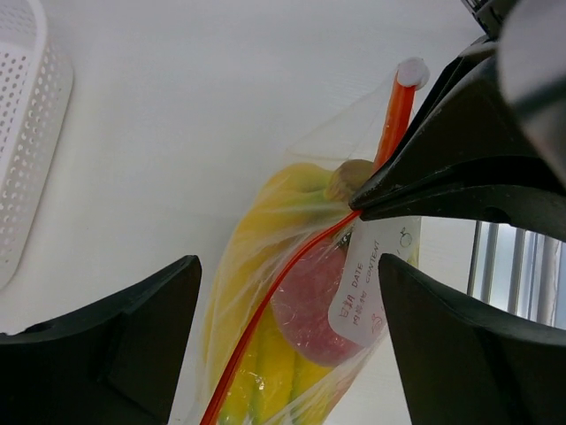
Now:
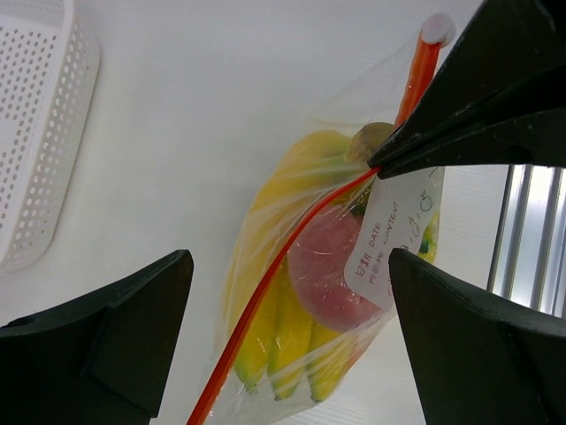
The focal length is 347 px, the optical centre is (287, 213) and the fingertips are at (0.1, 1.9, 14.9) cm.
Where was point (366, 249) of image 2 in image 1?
[349, 290]
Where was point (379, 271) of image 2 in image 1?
[363, 311]
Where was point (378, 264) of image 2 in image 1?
[361, 304]
